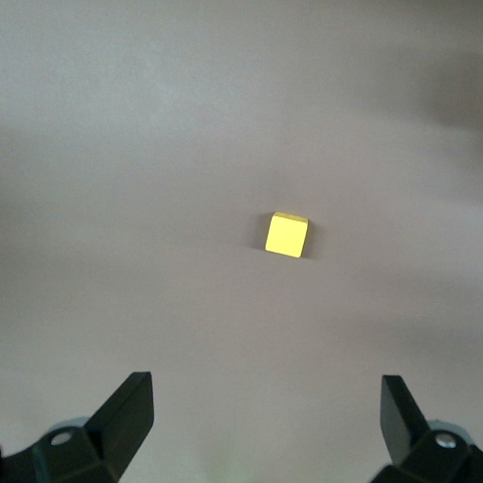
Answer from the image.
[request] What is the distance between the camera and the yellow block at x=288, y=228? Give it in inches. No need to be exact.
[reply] Its depth is about 21 inches.
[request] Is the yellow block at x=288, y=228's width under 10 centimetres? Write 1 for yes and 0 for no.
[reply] 1
